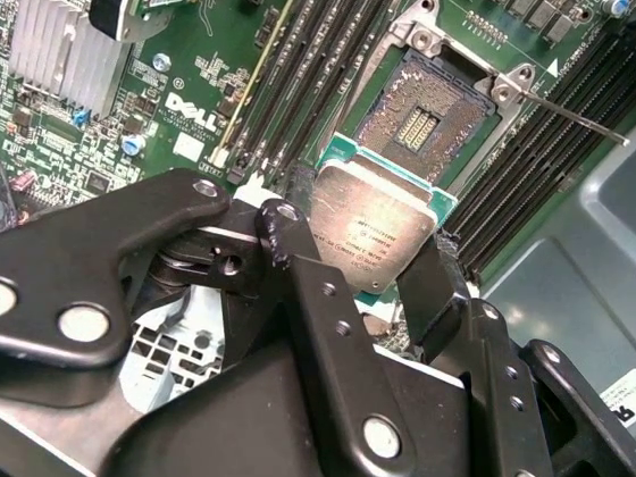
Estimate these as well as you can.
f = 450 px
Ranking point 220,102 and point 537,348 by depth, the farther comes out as point 220,102.
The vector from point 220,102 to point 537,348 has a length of 17.8 cm.
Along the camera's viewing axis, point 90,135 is 23.5 cm out.
